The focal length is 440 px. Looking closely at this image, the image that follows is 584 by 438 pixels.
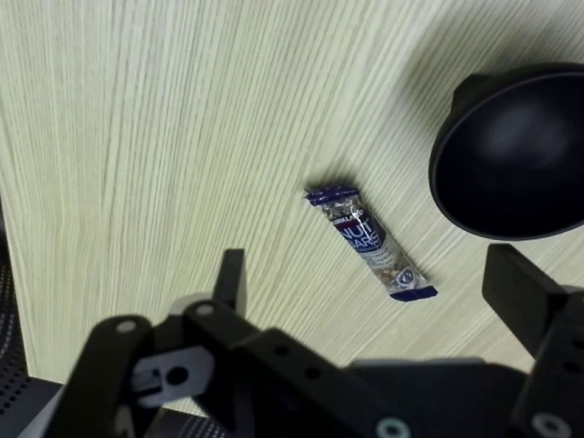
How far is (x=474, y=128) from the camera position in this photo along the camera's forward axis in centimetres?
29.5

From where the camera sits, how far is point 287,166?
0.36m

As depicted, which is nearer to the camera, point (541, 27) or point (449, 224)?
point (541, 27)

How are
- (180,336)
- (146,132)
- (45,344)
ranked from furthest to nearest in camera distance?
(45,344) > (146,132) > (180,336)

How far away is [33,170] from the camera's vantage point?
0.38 m

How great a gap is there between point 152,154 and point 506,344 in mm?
413

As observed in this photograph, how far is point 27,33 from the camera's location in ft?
0.99

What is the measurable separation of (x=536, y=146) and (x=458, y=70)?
73 mm

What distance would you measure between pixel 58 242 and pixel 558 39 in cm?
45.2

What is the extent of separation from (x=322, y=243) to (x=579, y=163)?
20.7 centimetres

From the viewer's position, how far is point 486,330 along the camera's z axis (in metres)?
0.47

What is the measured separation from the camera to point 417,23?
10.94 inches

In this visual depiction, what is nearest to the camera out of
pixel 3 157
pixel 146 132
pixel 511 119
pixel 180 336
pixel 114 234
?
pixel 180 336

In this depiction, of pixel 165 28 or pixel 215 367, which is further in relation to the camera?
pixel 165 28

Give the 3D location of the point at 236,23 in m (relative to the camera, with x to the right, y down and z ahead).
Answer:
(-0.036, -0.127, 0.286)

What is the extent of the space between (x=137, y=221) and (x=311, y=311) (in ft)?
0.67

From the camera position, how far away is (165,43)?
29.8cm

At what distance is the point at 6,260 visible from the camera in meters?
0.82

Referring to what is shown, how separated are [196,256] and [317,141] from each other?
179mm

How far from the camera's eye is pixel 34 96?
0.33 meters

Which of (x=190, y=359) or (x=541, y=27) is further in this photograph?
(x=541, y=27)

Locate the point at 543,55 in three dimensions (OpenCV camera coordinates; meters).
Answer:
(0.160, -0.104, 0.285)

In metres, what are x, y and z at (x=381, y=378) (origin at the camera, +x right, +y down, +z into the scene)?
(0.018, 0.032, 0.090)
